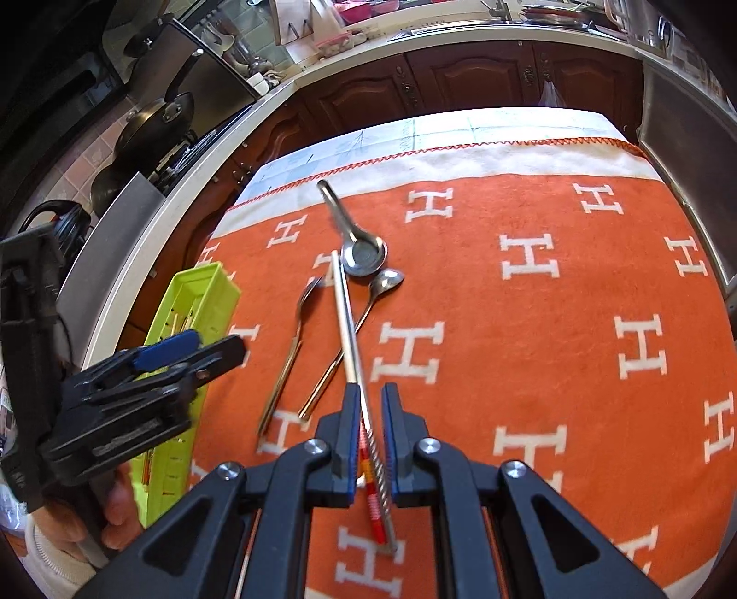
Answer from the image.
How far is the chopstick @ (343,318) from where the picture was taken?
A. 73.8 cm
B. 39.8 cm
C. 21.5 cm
C
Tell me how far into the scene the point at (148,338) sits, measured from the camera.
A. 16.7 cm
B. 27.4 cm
B
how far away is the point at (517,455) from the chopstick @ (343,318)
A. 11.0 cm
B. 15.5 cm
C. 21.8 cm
B
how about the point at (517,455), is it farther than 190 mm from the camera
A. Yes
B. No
B
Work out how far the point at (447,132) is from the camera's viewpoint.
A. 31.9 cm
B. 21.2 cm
A
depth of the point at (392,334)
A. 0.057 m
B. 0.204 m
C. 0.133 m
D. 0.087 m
B
